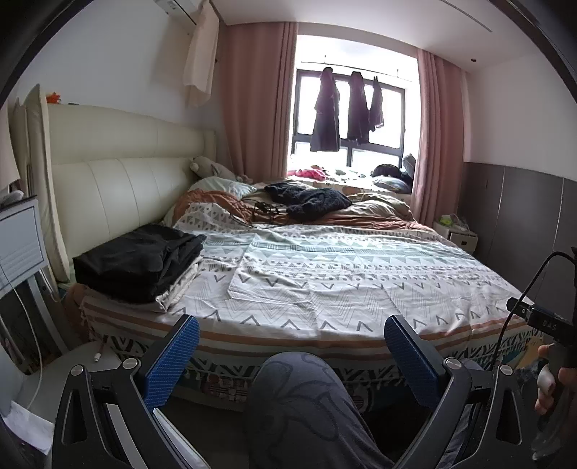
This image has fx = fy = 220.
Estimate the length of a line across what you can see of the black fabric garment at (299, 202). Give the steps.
Actual size ≈ 48.2 cm
Endpoints: (272, 199), (342, 208)
Size in pixels = √((342 - 272)² + (208 - 199)²) = 71 px
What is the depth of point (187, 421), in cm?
40.6
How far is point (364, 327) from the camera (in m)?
0.432
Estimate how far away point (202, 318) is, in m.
0.406
